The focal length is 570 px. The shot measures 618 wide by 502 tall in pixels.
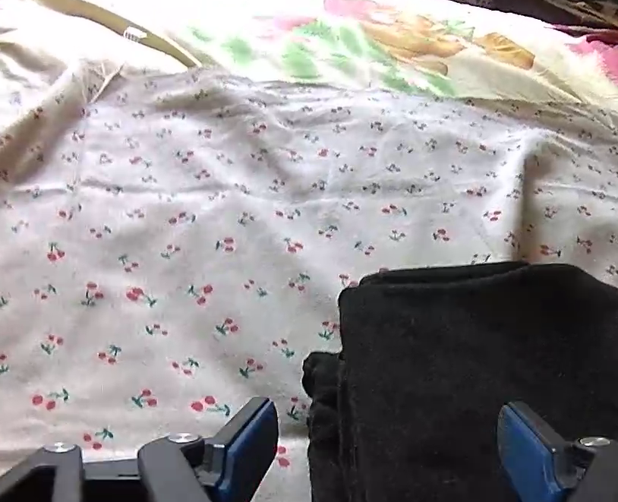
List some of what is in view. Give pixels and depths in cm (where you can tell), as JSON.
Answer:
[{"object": "black pants", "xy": [482, 375]}, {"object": "cherry-print sheet", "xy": [80, 246], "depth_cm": 33.0}]

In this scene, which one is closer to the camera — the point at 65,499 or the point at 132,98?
the point at 65,499

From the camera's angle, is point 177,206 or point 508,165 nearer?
point 177,206

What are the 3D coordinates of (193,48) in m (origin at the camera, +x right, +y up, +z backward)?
(-0.135, 0.228, -0.604)

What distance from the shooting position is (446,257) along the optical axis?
381 millimetres

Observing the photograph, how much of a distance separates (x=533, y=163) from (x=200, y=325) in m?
0.348

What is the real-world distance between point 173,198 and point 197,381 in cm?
16.0

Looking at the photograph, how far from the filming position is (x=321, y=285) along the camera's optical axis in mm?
346

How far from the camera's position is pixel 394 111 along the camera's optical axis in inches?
21.26

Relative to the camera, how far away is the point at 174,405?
0.840 feet

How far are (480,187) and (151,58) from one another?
35.6 centimetres

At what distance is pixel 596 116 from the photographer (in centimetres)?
62.9

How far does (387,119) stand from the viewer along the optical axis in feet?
1.708

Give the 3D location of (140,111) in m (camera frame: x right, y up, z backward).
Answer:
(-0.153, 0.125, -0.484)

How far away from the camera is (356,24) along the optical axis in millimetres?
798

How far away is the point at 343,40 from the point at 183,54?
0.826 feet

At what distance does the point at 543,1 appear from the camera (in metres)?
1.501
